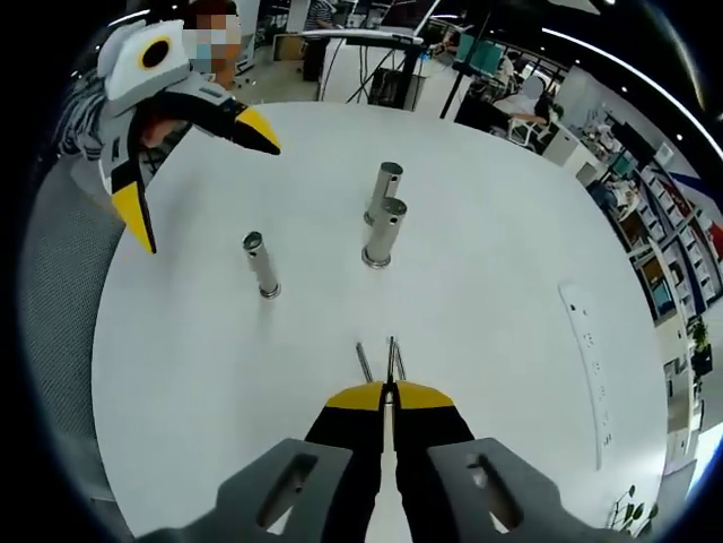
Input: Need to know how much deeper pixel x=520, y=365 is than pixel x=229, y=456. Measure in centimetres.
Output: 8.4
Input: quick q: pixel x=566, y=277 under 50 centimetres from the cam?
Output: yes
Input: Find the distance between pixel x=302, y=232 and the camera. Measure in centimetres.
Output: 21.4
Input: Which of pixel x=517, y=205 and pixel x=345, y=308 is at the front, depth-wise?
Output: pixel x=345, y=308
